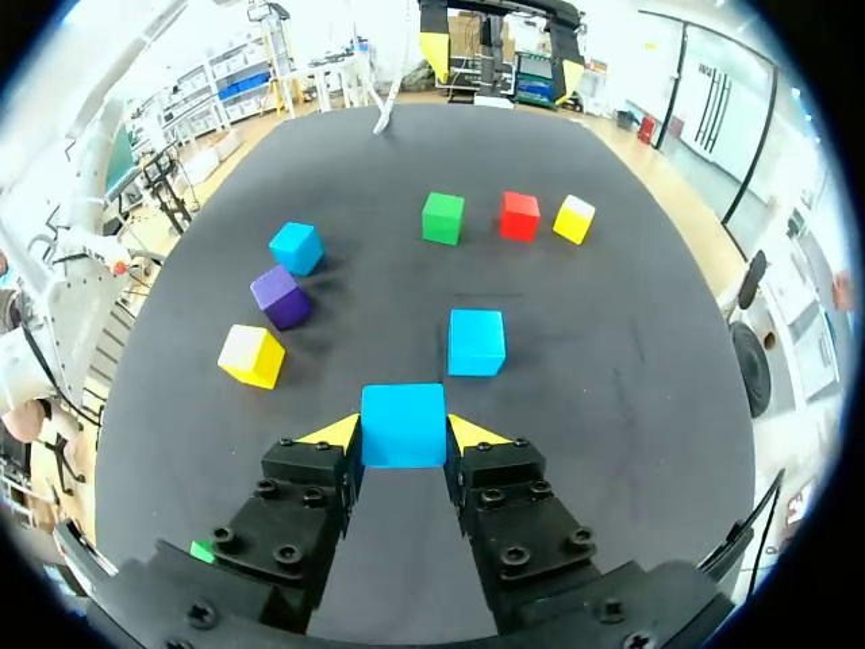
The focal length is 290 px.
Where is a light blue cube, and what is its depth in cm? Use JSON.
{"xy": [299, 249], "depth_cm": 20.4}
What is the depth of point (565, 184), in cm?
29.4
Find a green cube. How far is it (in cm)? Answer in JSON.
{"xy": [442, 210], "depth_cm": 21.6}
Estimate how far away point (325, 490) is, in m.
0.059
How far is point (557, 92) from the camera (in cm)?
260.3
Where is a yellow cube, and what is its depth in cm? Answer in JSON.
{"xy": [253, 354], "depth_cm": 15.1}
